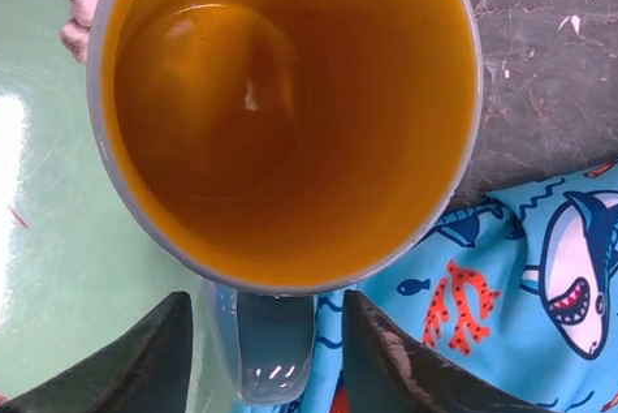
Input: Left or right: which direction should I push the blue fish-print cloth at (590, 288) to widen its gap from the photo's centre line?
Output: right
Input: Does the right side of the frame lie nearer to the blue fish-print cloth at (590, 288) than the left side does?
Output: yes
